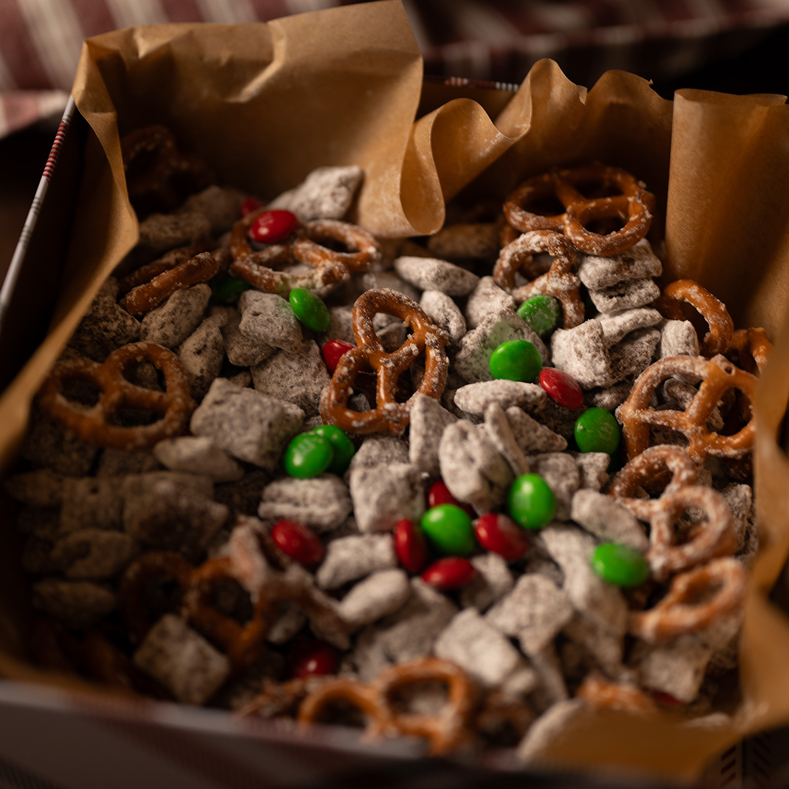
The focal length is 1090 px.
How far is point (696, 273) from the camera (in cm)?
31.1
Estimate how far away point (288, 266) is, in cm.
31.4
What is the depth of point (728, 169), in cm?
29.7
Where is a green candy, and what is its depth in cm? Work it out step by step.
Pixel: (531, 501)
Opposite edges: (522, 474), (539, 528)
Size in pixels = √((539 − 522)² + (528 − 474)²) = 57 px
Real size ≈ 1.3 cm
Distance from the camera = focal length × real size / size in pixels = 1090 × 1.3 / 57 = 24.9 cm
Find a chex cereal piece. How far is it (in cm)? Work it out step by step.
Pixel: (246, 423)
Opposite edges: (197, 406), (291, 438)
Size in pixels = √((291 − 197)² + (438 − 406)²) = 99 px
Real size ≈ 2.5 cm
Distance from the camera = focal length × real size / size in pixels = 1090 × 2.5 / 99 = 27.5 cm
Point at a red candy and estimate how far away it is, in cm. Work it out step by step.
Pixel: (501, 536)
Opposite edges: (476, 520), (525, 551)
Size in pixels = √((525 − 476)² + (551 − 520)²) = 58 px
Real size ≈ 1.4 cm
Distance from the camera = focal length × real size / size in pixels = 1090 × 1.4 / 58 = 26.3 cm
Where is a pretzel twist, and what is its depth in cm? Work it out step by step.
Pixel: (121, 398)
Opposite edges: (39, 400), (190, 395)
Size in pixels = √((190 − 39)² + (400 − 395)²) = 151 px
Real size ≈ 3.8 cm
Distance from the camera = focal length × real size / size in pixels = 1090 × 3.8 / 151 = 27.4 cm
